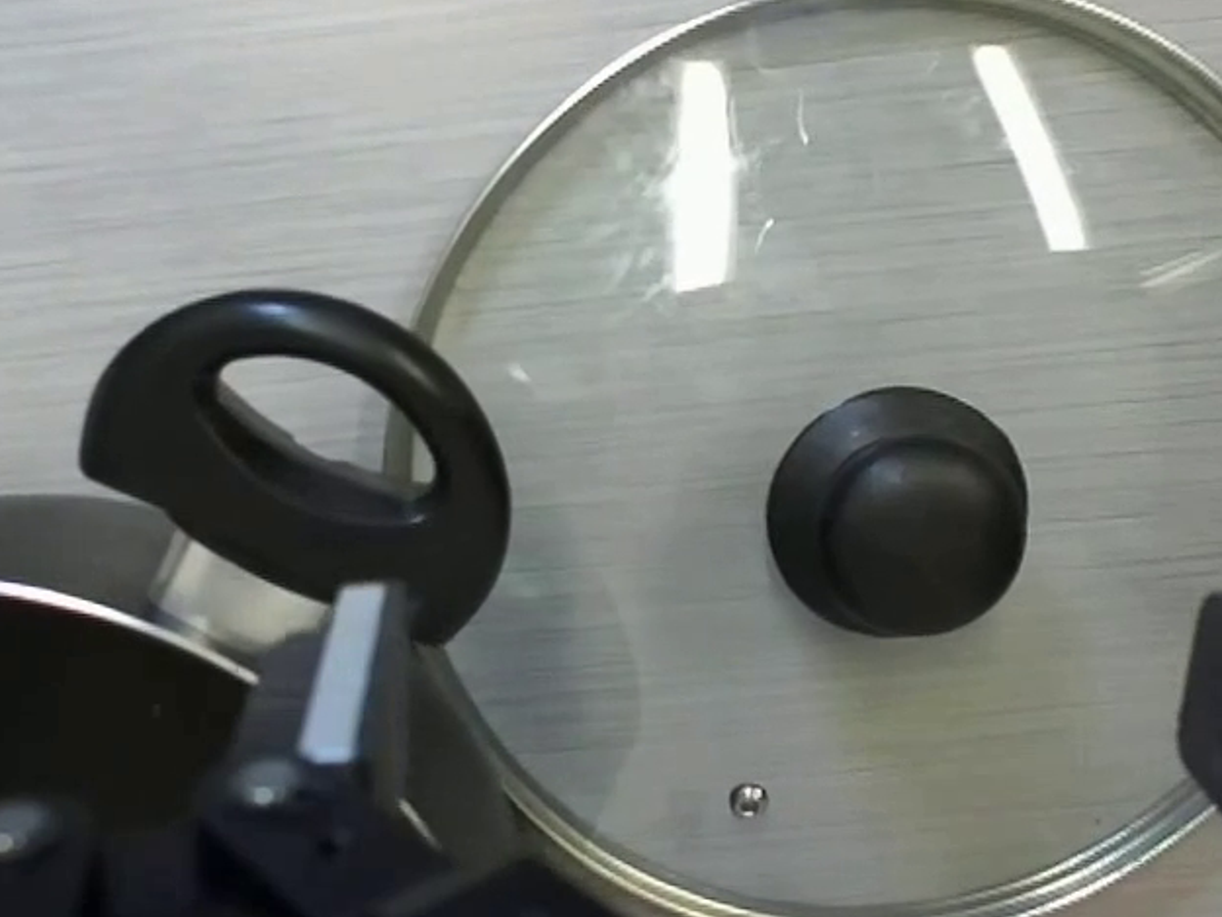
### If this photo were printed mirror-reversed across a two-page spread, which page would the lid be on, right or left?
left

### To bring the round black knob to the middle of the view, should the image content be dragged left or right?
left

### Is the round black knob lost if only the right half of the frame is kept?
no

